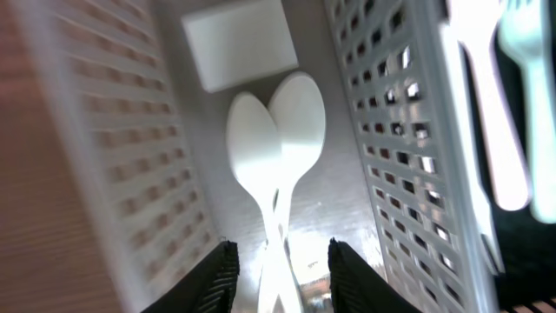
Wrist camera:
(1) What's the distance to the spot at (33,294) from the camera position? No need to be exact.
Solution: Approximately 20 cm
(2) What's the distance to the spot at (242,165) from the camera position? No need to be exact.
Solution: Approximately 17 cm
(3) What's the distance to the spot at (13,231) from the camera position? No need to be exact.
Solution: Approximately 20 cm
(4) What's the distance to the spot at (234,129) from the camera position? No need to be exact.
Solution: Approximately 17 cm
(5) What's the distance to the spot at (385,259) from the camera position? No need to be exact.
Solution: Approximately 19 cm
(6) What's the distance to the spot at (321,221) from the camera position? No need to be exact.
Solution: Approximately 19 cm
